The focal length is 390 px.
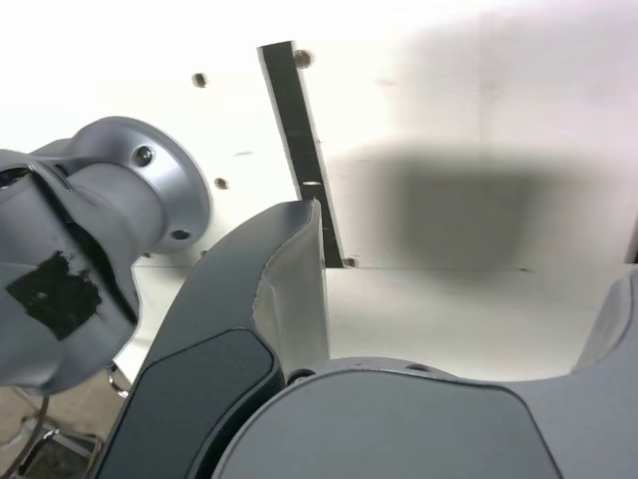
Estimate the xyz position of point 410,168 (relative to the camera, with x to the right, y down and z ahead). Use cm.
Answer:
(5.4, -4.1, 22.2)

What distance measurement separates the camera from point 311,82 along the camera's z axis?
0.207 metres

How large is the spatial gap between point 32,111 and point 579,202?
1.143 feet

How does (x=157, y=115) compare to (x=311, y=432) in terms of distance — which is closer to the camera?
(x=311, y=432)

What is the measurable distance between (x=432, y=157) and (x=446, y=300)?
109 mm

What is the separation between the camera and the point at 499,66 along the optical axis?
181mm

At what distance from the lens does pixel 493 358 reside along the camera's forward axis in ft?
0.965

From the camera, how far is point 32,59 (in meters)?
0.241

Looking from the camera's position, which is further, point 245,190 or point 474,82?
point 245,190

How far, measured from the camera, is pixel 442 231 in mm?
241

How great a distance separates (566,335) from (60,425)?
2262mm

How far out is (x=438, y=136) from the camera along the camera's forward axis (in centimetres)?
20.7

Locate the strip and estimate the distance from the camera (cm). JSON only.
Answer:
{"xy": [299, 139], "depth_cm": 22.8}

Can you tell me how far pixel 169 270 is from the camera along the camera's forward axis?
1.078ft

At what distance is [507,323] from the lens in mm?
271

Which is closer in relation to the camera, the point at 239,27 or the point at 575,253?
the point at 239,27

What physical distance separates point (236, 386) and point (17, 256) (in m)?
0.166

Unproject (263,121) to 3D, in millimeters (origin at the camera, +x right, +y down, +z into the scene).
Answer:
(-30, -69, 227)
